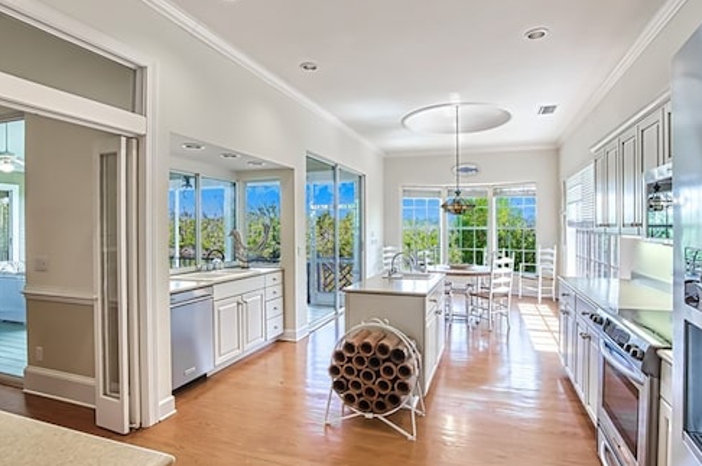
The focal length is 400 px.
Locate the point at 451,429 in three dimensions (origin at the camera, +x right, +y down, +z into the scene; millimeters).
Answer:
(700, 1359, 2727)

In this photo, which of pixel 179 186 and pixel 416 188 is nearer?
pixel 179 186

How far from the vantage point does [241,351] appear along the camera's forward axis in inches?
161

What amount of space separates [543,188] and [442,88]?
4.05 m

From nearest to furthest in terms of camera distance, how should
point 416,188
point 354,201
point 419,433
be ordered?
1. point 419,433
2. point 354,201
3. point 416,188

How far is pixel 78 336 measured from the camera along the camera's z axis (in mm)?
3217

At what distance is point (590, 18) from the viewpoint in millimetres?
2846

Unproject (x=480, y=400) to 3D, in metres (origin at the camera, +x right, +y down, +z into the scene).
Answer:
(1.05, 1.35, 3.16)

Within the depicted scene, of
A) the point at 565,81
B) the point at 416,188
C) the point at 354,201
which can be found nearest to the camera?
the point at 565,81

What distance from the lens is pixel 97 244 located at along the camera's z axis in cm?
285

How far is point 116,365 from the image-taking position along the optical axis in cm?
284

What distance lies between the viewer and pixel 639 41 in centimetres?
308

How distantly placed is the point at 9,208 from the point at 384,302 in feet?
13.7

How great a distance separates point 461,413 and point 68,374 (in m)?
3.09

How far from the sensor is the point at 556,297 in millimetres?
6858

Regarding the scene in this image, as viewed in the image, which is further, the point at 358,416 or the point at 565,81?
the point at 565,81

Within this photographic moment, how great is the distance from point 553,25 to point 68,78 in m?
3.31

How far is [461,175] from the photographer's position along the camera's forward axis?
7866 millimetres

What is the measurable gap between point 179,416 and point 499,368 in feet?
9.34

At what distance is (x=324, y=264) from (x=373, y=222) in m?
1.88

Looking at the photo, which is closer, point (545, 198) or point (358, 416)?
point (358, 416)

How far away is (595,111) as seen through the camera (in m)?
4.60

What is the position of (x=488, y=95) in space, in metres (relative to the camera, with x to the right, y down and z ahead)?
(1.61, -1.59, 4.57)
